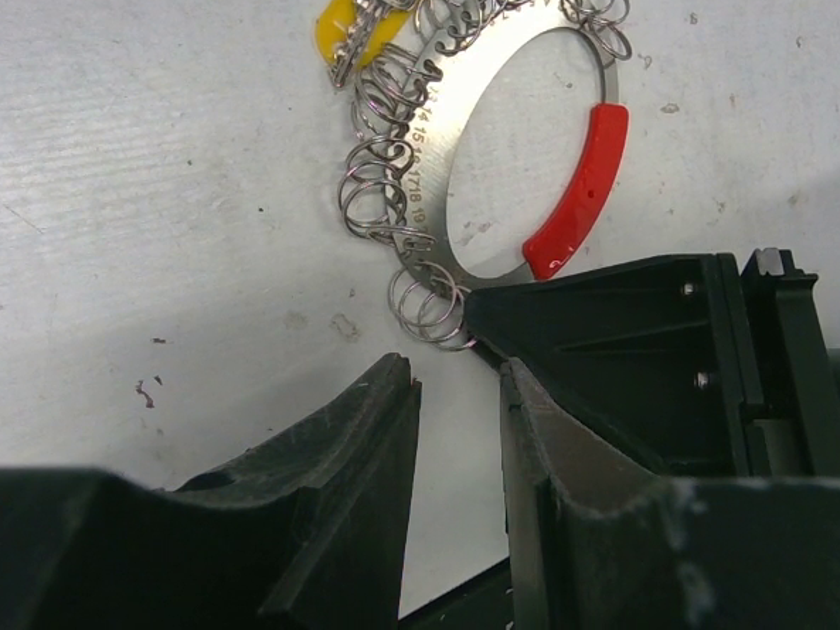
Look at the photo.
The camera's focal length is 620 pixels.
Prompt: Which way would a fan aimed from the yellow-headed key at x=344, y=20 at the red sleeve at x=578, y=191 push the air, right or left as seen by the camera?
Response: Right.

Prompt: With image rows numbered from the top starting at zero, is the row number of the red sleeve at x=578, y=191 larger than that of the yellow-headed key at x=344, y=20?
Response: Yes.

